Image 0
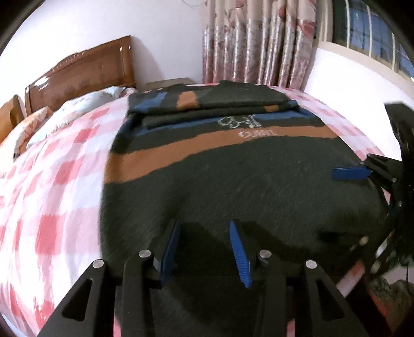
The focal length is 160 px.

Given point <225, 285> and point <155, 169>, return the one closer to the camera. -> Point <225, 285>.
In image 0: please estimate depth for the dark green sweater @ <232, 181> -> 0.154 m or so.
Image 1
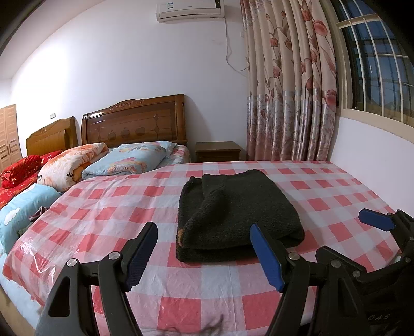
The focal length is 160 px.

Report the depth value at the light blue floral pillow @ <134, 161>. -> The light blue floral pillow @ <134, 161> sits about 0.930 m away.
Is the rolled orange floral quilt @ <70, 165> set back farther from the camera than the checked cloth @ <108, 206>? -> Yes
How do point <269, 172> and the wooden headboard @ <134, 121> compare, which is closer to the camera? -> I'd say point <269, 172>.
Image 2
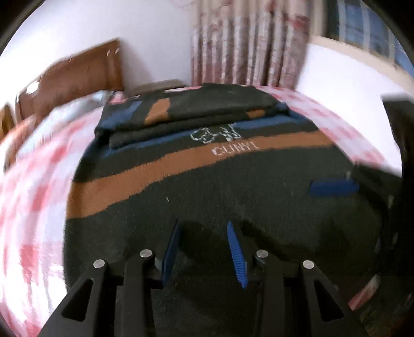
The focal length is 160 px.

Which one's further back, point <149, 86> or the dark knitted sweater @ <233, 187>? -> Point <149, 86>, it's more distant.
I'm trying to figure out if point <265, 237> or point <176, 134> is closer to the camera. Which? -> Going with point <265, 237>.
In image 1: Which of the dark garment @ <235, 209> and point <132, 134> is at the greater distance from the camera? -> Point <132, 134> is the farther one.
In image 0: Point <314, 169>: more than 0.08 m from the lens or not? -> Yes
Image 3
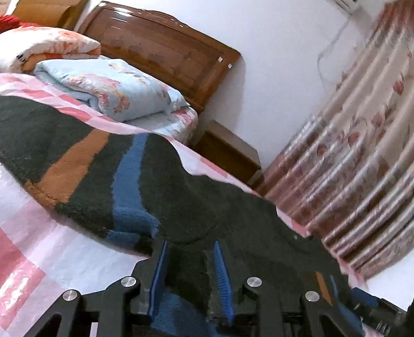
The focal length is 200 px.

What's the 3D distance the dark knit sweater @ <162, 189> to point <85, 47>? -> That's roughly 1.147 m.
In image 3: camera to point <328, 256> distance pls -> Depth: 0.326 m.
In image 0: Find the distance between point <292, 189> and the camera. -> Estimated at 0.149 m.
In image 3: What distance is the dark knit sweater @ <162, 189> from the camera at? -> It's roughly 0.194 m from the lens.
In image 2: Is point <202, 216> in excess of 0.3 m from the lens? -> No
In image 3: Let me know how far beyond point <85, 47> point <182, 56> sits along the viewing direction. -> The gap is 0.549 m.
